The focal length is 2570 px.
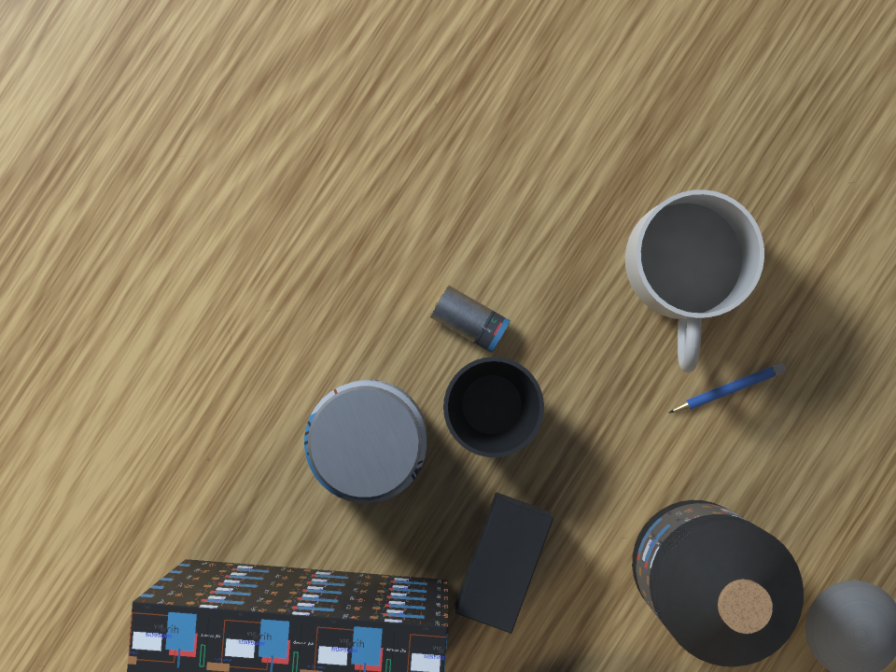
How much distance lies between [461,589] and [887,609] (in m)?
0.290

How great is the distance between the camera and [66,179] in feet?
5.890

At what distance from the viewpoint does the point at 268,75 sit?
1796mm

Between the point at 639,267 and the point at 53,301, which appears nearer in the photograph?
the point at 639,267

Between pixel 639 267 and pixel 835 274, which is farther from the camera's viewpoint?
pixel 835 274

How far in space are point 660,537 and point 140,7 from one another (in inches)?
20.50

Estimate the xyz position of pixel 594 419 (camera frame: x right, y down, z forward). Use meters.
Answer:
(0.102, 0.058, 1.795)

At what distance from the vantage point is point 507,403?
5.874 feet

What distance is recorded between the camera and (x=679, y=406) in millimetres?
1790

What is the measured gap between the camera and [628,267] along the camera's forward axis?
1.767 meters

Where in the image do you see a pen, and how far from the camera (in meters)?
[731, 387], 1.787 meters

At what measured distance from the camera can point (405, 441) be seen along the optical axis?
1.693 m

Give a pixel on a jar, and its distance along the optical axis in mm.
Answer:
(366,441), 1693 mm

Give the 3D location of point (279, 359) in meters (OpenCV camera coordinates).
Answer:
(-0.118, 0.017, 1.795)

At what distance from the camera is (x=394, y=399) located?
1.693m

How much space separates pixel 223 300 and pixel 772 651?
47.8 centimetres

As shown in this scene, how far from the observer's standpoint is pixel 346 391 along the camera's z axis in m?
1.694

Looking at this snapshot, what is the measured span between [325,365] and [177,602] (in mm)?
326

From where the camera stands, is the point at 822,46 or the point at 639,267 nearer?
the point at 639,267
